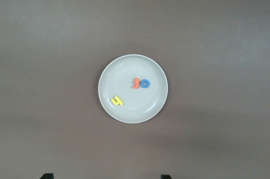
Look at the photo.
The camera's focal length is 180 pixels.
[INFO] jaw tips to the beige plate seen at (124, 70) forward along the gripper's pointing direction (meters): 0.377
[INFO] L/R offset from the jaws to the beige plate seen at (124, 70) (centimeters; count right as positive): 2.5
